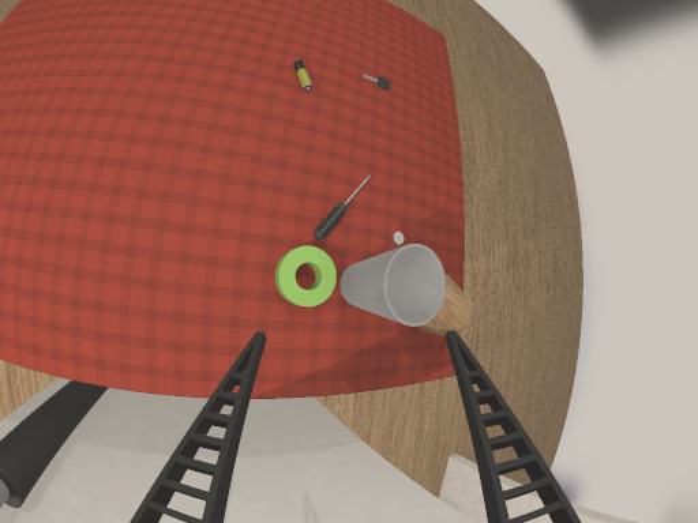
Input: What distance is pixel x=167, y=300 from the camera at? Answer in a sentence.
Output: In this image, the depth of pixel x=167, y=300 is roughly 25.7 cm.
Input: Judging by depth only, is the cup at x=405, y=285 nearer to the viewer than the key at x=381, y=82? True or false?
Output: true
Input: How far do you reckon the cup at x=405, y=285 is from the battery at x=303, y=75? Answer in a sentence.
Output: The cup at x=405, y=285 and the battery at x=303, y=75 are 32.2 cm apart.
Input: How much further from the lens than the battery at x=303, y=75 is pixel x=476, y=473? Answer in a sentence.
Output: From the viewpoint, pixel x=476, y=473 is farther than the battery at x=303, y=75 by approximately 108.4 cm.
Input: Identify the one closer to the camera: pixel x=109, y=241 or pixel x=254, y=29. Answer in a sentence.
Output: Between pixel x=109, y=241 and pixel x=254, y=29, the one that comes first in depth is pixel x=109, y=241.
